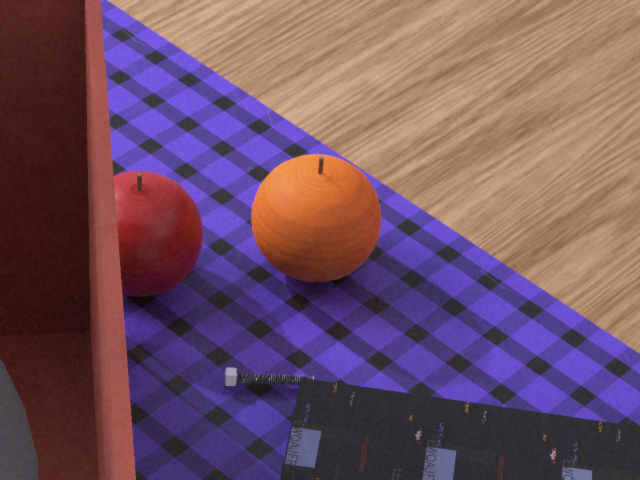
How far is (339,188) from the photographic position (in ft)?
3.446

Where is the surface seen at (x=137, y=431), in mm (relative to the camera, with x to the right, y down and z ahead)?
(-89, 93, 1001)

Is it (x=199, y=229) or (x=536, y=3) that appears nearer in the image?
(x=199, y=229)

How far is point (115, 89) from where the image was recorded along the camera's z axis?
47.04 inches

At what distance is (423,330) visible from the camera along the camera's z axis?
1065 millimetres

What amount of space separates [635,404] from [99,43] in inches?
13.62

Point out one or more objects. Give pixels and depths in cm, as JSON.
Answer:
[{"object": "bolt", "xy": [259, 379], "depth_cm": 102.3}]

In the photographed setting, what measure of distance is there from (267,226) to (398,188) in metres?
1.280

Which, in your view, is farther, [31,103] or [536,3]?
[536,3]

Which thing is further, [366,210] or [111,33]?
[111,33]

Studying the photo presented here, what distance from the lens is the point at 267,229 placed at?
3.460ft

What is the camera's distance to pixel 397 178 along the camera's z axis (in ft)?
7.680

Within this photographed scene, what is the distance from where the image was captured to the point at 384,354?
1050 millimetres

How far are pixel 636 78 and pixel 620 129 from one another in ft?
0.343

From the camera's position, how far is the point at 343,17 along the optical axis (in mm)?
2560

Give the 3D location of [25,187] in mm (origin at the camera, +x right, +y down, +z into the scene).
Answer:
(-140, -25, 973)

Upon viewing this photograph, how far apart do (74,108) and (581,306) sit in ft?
4.354

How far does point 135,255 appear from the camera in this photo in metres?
1.030
